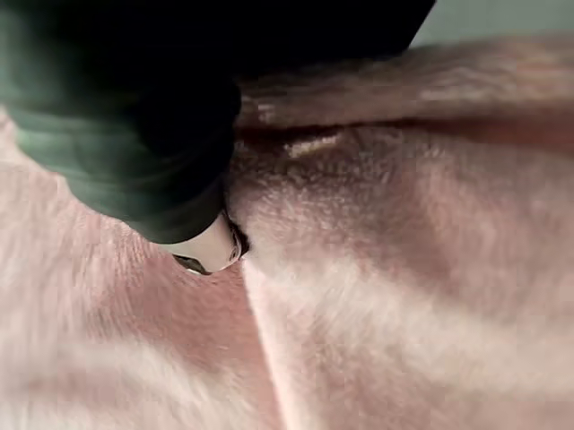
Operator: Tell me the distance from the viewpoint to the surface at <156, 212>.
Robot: About 0.078 metres
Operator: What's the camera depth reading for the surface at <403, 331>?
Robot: About 0.126 metres
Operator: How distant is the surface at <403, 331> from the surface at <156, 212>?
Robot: About 0.114 metres
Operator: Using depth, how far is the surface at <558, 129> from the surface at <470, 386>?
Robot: About 0.115 metres
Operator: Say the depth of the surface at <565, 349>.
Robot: About 0.137 metres
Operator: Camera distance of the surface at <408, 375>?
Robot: About 0.127 metres
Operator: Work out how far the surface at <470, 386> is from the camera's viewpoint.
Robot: About 0.125 metres
